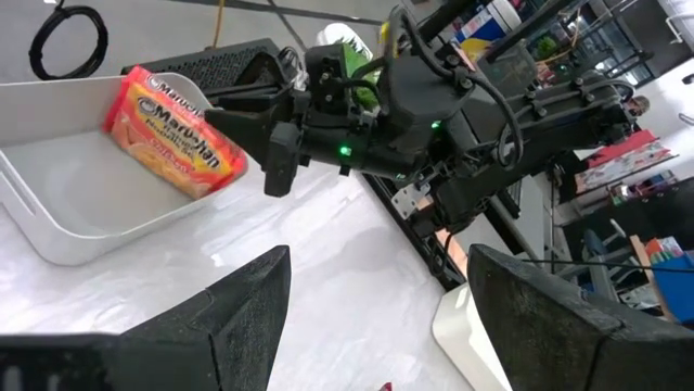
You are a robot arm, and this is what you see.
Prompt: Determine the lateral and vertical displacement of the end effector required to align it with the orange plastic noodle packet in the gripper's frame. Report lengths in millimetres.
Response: 206 millimeters left, 4 millimeters up

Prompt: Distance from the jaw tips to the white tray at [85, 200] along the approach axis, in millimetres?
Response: 219 millimeters

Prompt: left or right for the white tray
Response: left

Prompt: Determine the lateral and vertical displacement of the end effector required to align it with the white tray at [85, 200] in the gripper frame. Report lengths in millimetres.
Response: 268 millimeters left, 61 millimeters down

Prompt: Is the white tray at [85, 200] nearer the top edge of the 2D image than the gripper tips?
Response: yes

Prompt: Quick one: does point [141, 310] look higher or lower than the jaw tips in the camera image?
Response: lower

